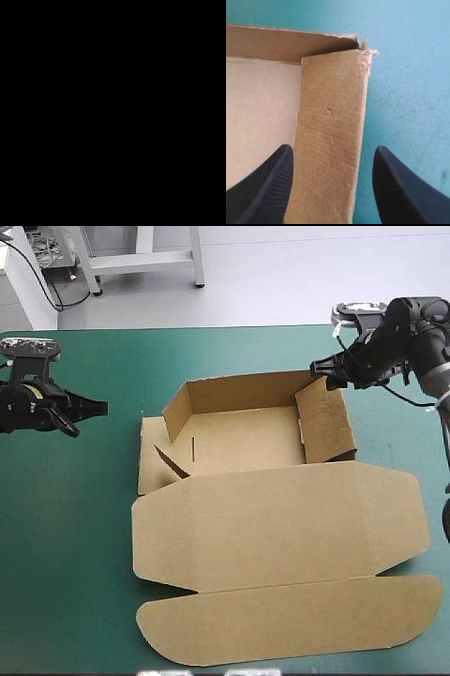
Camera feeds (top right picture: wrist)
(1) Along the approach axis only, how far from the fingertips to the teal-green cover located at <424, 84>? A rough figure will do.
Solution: 16 centimeters
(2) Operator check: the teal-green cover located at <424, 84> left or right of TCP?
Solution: right
